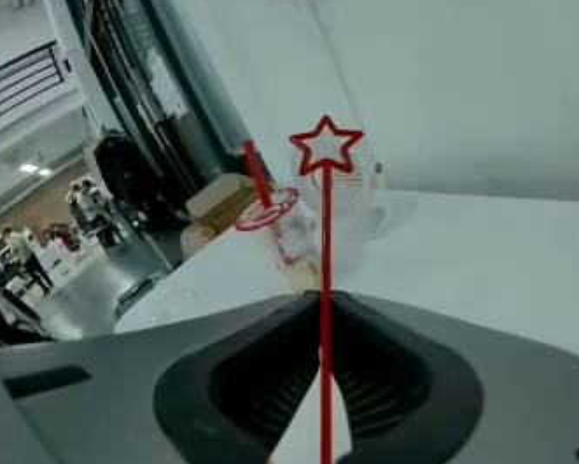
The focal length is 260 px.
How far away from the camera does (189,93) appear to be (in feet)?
4.763

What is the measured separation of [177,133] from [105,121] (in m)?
1.706

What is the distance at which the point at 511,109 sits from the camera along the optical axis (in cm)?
27.9

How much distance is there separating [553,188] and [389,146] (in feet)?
1.026

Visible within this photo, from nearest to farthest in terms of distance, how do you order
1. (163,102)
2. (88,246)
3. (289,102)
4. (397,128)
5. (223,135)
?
(397,128) → (289,102) → (223,135) → (163,102) → (88,246)

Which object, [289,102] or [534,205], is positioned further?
[289,102]

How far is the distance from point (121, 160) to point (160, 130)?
0.833 m

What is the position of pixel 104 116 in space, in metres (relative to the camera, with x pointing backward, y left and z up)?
(-2.877, 2.452, 1.339)

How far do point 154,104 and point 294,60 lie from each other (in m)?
2.022

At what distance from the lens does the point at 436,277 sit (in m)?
0.290

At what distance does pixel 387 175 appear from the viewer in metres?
0.534

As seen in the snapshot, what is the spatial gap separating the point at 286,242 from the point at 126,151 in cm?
303.9

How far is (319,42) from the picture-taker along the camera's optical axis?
0.420 metres

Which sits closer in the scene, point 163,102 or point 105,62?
point 163,102

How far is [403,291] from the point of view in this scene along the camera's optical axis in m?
0.301

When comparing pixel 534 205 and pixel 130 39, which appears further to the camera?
pixel 130 39

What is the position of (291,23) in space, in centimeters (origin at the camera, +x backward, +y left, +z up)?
(-42.7, 0.8, 41.7)

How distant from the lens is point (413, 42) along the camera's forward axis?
31.1 cm

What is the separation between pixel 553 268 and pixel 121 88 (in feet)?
11.139

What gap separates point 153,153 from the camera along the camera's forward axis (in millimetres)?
2816

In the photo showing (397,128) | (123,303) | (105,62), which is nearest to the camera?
(397,128)

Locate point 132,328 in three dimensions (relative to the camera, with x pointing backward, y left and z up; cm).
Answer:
(-53.9, 33.3, -21.5)

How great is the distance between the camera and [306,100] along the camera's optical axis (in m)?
0.542
